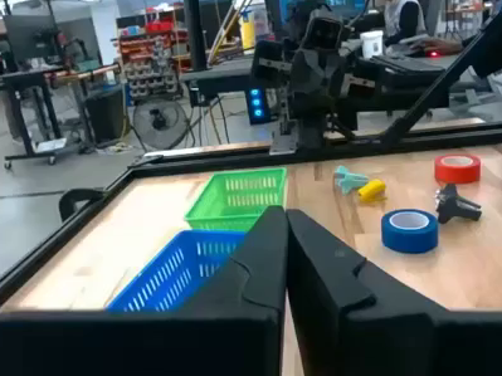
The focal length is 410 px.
The sideways correction needed to align the end effector with the blue tape roll located at x=399, y=226 is 13cm right.
Looking down the gripper's axis, the fingertips are behind the blue tape roll located at x=399, y=226 by 24cm.
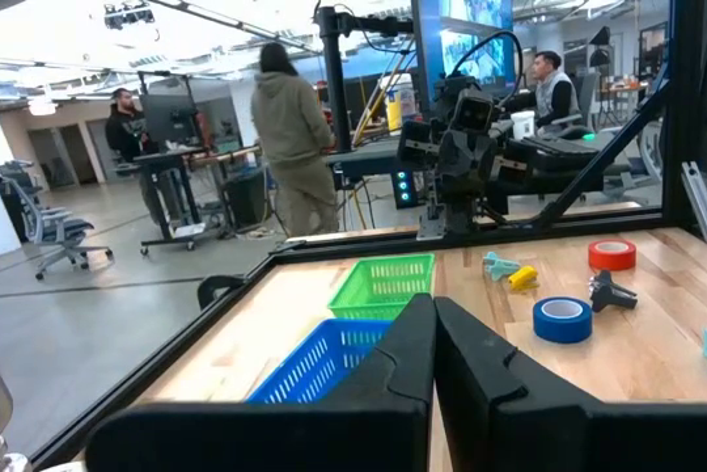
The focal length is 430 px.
The sideways correction needed to align the end effector with the blue tape roll located at x=563, y=332 is 13cm right.
Looking down the gripper's axis, the fingertips are behind the blue tape roll located at x=563, y=332 by 22cm.
